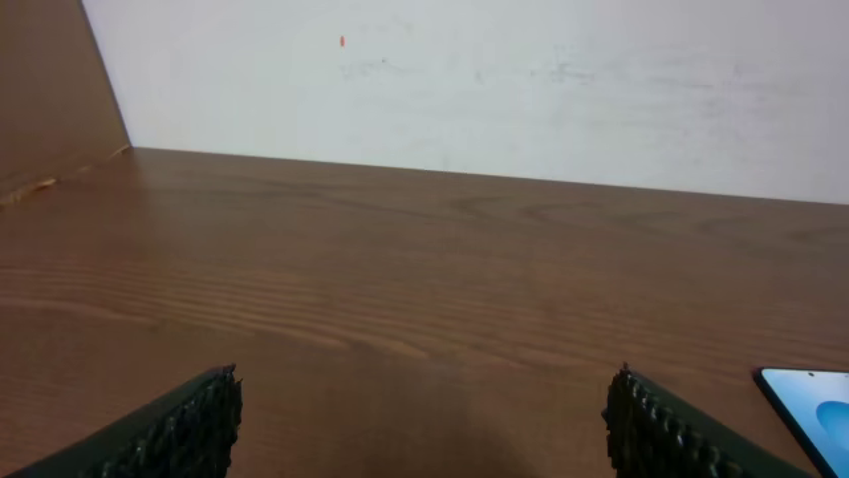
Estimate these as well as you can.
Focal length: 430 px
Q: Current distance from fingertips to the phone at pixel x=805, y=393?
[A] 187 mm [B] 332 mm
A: [B] 332 mm
